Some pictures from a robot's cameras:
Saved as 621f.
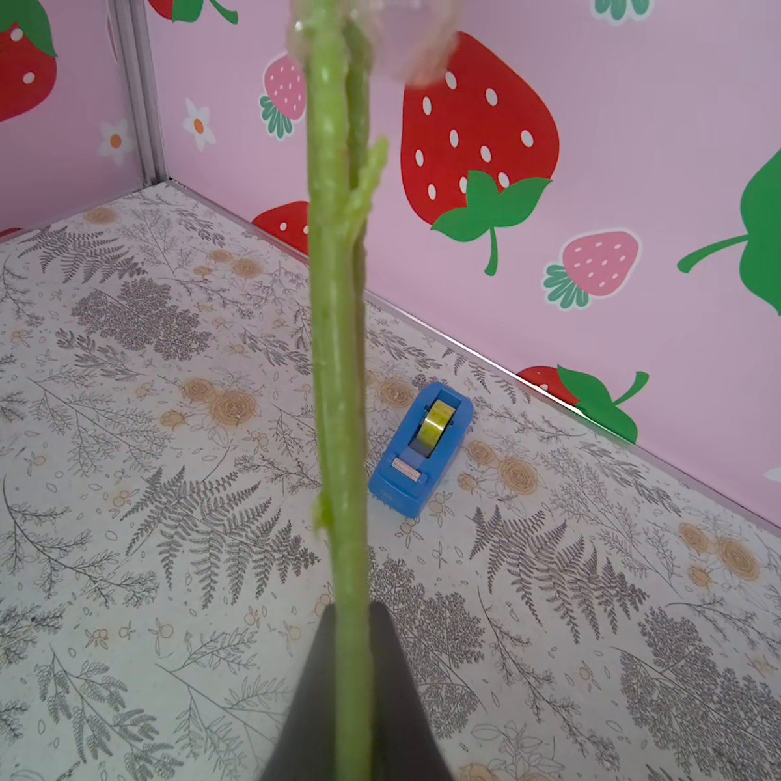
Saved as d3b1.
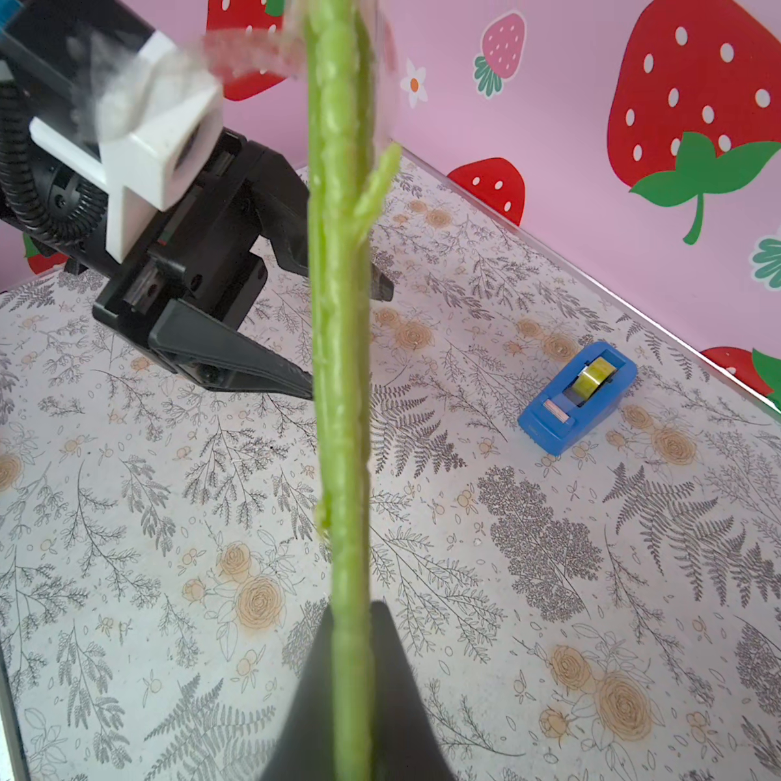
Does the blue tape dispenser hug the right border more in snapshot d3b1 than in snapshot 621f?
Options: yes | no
yes
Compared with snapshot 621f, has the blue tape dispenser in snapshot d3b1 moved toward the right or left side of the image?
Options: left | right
right
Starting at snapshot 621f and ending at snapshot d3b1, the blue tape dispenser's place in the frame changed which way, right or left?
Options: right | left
right
